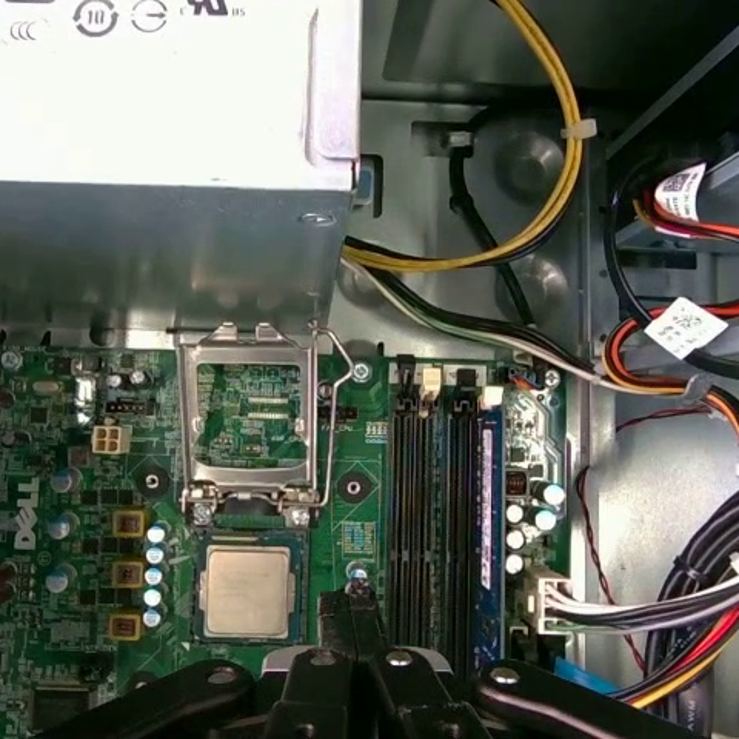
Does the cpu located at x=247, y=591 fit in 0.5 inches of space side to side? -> Nope
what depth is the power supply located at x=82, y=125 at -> 9.3 centimetres
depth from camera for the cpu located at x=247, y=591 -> 22.0 centimetres
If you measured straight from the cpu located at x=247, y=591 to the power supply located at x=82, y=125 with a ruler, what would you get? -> 17.3 centimetres
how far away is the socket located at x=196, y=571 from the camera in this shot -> 22.2 centimetres
